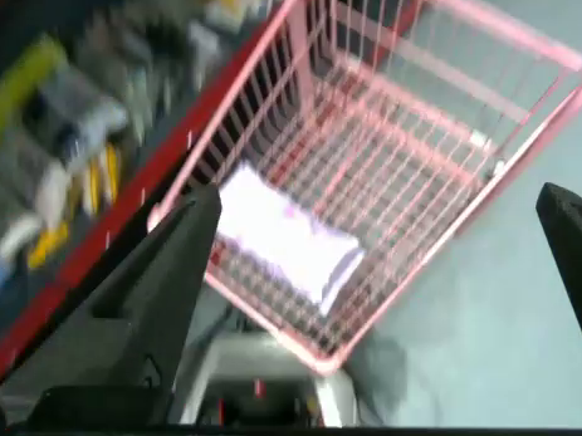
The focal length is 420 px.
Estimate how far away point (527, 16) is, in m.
1.335
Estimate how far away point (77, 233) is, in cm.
84.4
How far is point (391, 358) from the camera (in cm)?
108.7
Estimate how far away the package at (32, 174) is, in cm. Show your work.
Real span ≈ 16.9 cm
Endpoints: (1, 144), (64, 204)
Apparent span = √((64 - 1)² + (204 - 144)²) = 87 px
Distance from the camera = focal length · real span / apparent span = 420 · 16.9 / 87 = 81.6 cm
